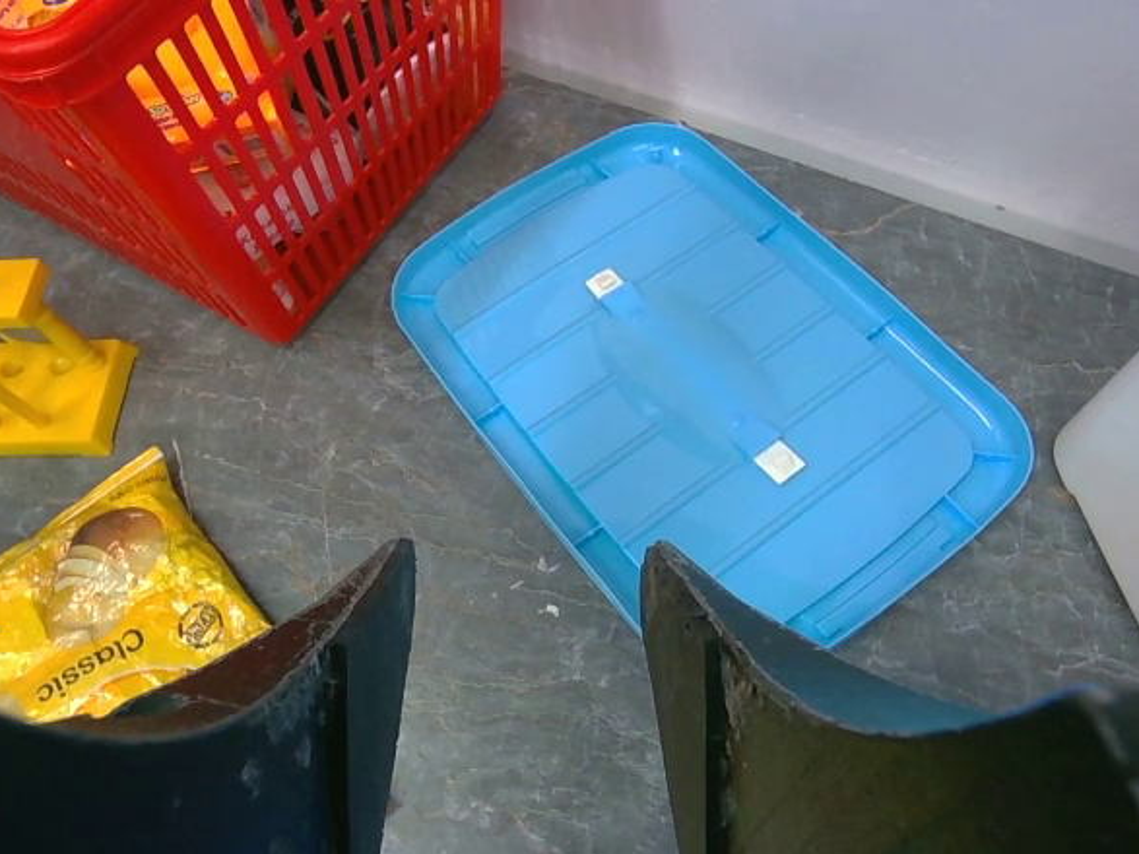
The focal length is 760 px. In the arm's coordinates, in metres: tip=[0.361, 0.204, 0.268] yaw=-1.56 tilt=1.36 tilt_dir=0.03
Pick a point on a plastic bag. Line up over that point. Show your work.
Plastic bag: pixel (119, 600)
Where the gripper would land: (572, 736)
Offset right in the picture ≈ -0.238 m
Offset up in the picture ≈ 0.070 m
Picture right, in the arm's axes = (cos(yaw), sin(yaw)) = (cos(-1.56), sin(-1.56)) = (0.011, -1.000)
Picture up, in the arm's axes = (-sin(yaw), cos(yaw)) = (1.000, 0.011)
Move = offset right × picture right + offset up × picture up = -0.238 × (0.011, -1.000) + 0.070 × (1.000, 0.011) = (0.067, 0.239) m
Goal = tip + move = (0.361, 0.204) + (0.067, 0.239) = (0.428, 0.443) m
Length of the move = √(0.067² + 0.239²) = 0.248 m
Lined up to begin with (within 0.02 m)? 0.248 ≥ 0.02, so no
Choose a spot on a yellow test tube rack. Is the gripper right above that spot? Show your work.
Yellow test tube rack: pixel (10, 396)
Where the gripper would land: (572, 736)
Offset right in the picture ≈ -0.313 m
Offset up in the picture ≈ 0.182 m
Picture right, in the arm's axes = (cos(yaw), sin(yaw)) = (cos(-1.56), sin(-1.56)) = (0.011, -1.000)
Picture up, in the arm's axes = (-sin(yaw), cos(yaw)) = (1.000, 0.011)
Move = offset right × picture right + offset up × picture up = -0.313 × (0.011, -1.000) + 0.182 × (1.000, 0.011) = (0.179, 0.315) m
Goal = tip + move = (0.361, 0.204) + (0.179, 0.315) = (0.540, 0.519) m
Length of the move = √(0.179² + 0.315²) = 0.362 m
Lined up (within 0.02 m)? 0.362 ≥ 0.02, so no
